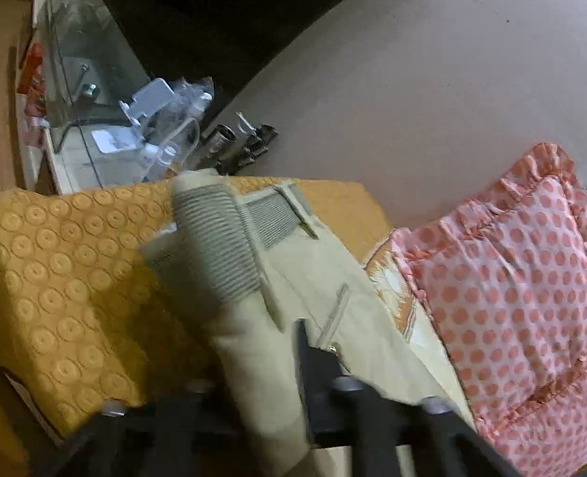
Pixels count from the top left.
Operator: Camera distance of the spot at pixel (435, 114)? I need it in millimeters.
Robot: 525 millimetres or so.
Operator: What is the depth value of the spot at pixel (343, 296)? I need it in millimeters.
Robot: Roughly 209 millimetres.
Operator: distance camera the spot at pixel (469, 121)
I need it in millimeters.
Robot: It's about 495 millimetres away.
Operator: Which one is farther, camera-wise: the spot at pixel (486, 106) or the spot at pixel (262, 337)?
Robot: The spot at pixel (486, 106), I'd say.
